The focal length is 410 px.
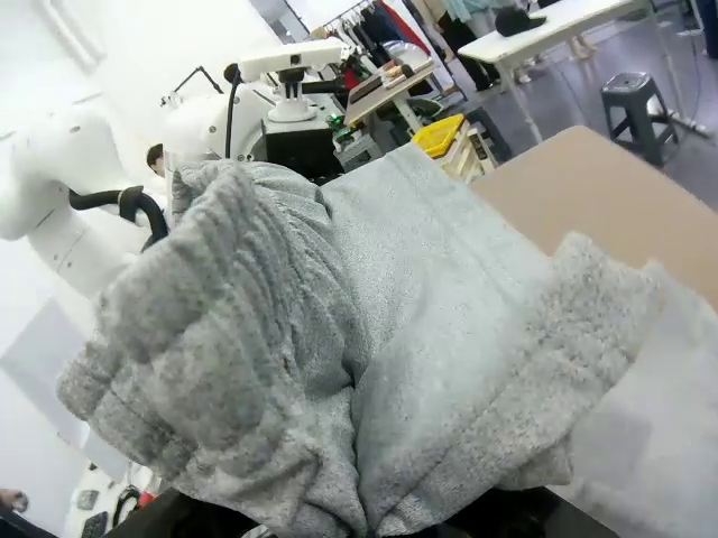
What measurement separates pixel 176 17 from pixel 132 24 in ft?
1.569

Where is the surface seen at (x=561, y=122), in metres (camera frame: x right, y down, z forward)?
(1.437, -1.119, 2.493)

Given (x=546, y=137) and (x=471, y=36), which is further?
(x=471, y=36)

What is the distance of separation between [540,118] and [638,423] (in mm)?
3020

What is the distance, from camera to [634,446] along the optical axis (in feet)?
0.843

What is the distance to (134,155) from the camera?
3479 mm

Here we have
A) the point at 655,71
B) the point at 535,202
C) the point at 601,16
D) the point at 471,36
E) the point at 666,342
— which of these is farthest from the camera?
the point at 471,36

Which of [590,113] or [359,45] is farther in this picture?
[359,45]

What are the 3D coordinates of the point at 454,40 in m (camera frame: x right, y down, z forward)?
(0.937, -2.349, 3.435)

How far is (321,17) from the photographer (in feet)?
12.693

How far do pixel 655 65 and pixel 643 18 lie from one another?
1665 mm

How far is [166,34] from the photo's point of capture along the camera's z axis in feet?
10.219

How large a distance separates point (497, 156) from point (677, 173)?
1.201 metres

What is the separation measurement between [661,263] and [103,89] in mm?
4612

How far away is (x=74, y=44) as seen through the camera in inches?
111.54

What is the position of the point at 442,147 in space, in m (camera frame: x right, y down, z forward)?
(0.348, -0.555, 1.616)

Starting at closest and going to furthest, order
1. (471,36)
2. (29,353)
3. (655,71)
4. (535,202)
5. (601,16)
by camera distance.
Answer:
(535,202)
(29,353)
(601,16)
(655,71)
(471,36)

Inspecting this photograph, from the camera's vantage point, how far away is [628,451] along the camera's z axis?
258 mm

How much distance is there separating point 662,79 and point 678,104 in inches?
31.65

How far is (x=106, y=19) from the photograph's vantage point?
9.466 ft

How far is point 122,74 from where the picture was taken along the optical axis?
3239 mm

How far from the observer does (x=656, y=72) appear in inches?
85.79

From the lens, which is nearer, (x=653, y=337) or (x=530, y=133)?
(x=653, y=337)
